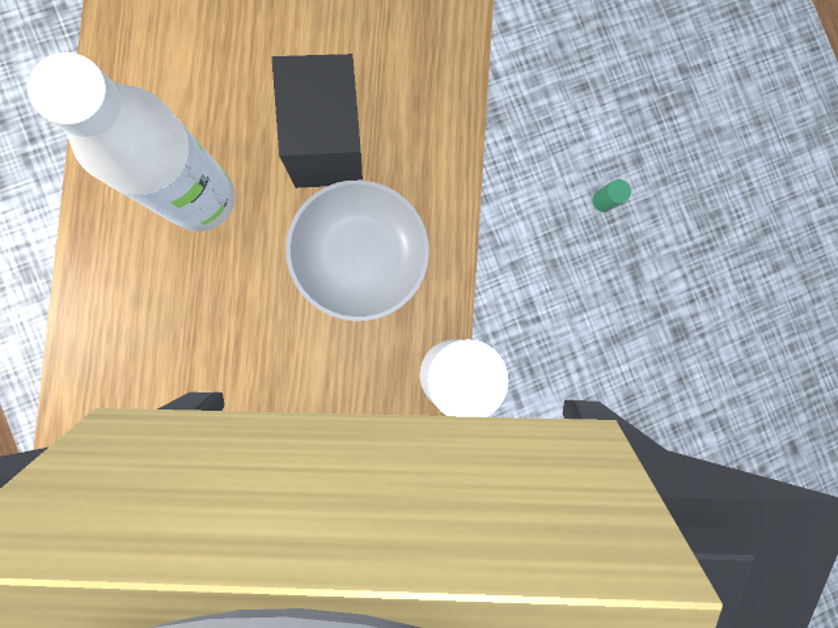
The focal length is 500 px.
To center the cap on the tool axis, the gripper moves 13.7 centimetres to the right and 0.9 centimetres up.
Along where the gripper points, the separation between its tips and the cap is 27.2 centimetres.
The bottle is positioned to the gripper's left.
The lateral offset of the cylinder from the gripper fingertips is 2.9 centimetres to the right.
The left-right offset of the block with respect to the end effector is 6.3 centimetres to the left.
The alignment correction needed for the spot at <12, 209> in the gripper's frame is 28.6 centimetres to the left and 0.2 centimetres up.
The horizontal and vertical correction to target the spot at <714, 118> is 23.1 centimetres to the right and 6.1 centimetres up.
